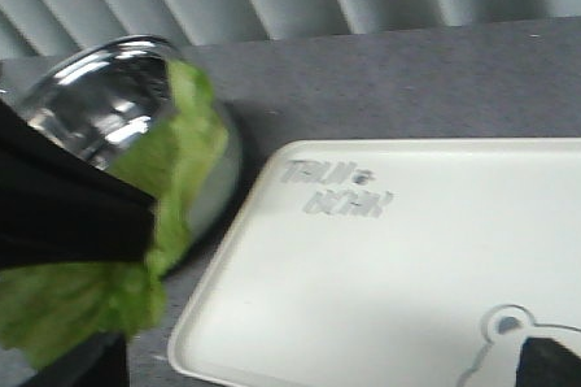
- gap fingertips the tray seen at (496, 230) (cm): 40.2
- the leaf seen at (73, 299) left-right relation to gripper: left
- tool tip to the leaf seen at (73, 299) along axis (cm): 12.4
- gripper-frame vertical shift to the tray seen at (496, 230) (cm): down 11.5
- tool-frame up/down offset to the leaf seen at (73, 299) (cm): down 4.8
